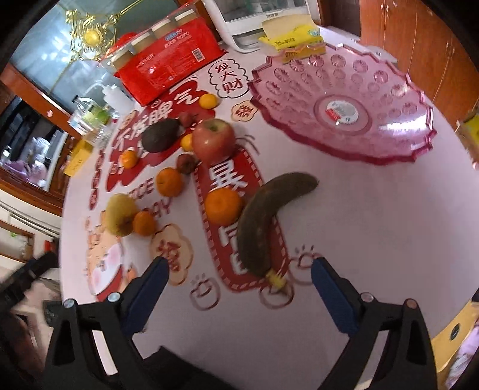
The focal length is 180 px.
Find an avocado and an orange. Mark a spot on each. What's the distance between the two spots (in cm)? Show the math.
Avocado: pixel (160, 134), depth ≈ 28.8 cm
Orange: pixel (223, 203), depth ≈ 21.0 cm
Gap in the image plane ≈ 17.6 cm
Depth gap = 28.8 - 21.0 = 7.8 cm
Total distance = √(gap in the image plane² + depth gap²) = √(17.6² + 7.8²) = 19.3 cm
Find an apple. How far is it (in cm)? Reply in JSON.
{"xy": [213, 141], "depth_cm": 22.5}
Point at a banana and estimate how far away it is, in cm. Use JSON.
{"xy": [286, 187], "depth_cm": 20.1}
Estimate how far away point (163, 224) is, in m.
0.269
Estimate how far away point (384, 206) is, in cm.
17.6
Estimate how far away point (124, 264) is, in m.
0.274
